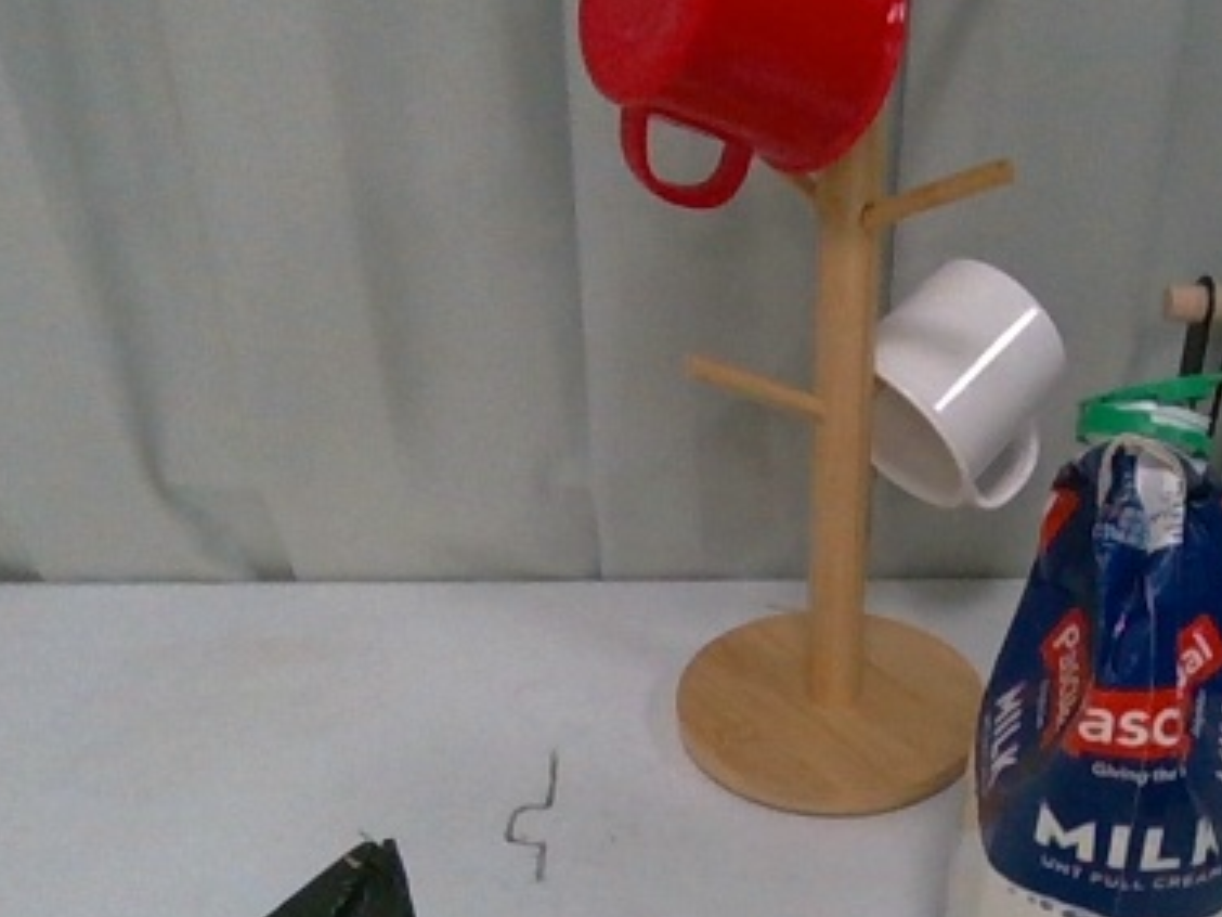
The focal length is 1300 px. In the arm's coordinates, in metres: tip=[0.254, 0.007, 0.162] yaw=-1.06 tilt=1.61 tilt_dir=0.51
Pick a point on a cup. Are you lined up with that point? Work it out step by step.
Cup: pixel (745, 17)
Spot straight below the gripper: below the image
Gap right in the image ≈ -0.023 m
Gap up in the image ≈ 0.294 m
Image right, in the arm's axes = (cos(yaw), sin(yaw)) = (cos(-1.06), sin(-1.06)) = (0.489, -0.872)
Image up, in the arm's axes = (-sin(yaw), cos(yaw)) = (0.872, 0.489)
Move = gap right × image right + gap up × image up = -0.023 × (0.489, -0.872) + 0.294 × (0.872, 0.489) = (0.245, 0.164) m
New position = tip + move = (0.254, 0.007) + (0.245, 0.164) = (0.499, 0.171) m
Length of the move = √(0.245² + 0.164²) = 0.295 m
Lined up (within 0.02 m)? 0.295 ≥ 0.02, so no
